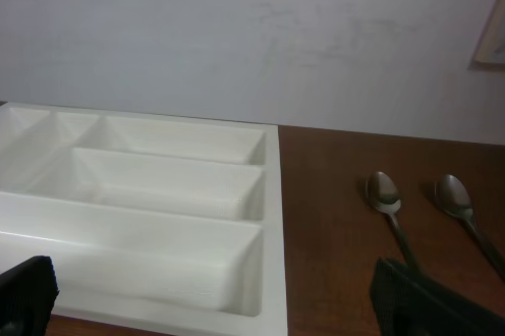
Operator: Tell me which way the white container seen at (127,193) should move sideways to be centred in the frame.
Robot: right
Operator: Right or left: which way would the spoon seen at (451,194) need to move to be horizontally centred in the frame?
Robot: left
